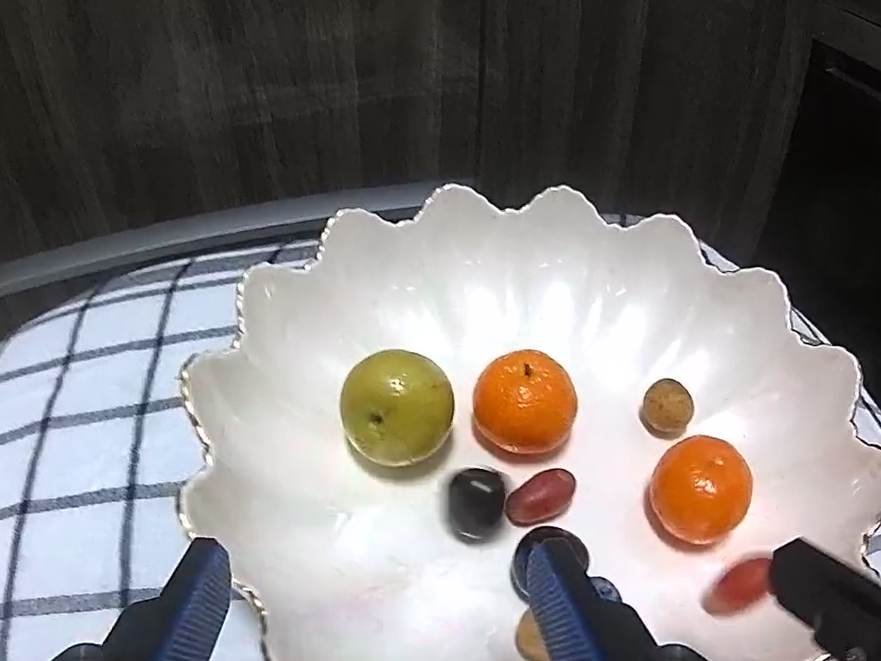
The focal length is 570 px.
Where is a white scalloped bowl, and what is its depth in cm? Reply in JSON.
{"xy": [387, 623], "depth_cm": 19.6}
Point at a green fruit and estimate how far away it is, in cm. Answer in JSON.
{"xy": [397, 393], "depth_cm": 22.2}
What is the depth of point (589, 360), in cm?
28.9
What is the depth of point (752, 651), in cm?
15.3
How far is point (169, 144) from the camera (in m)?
0.465
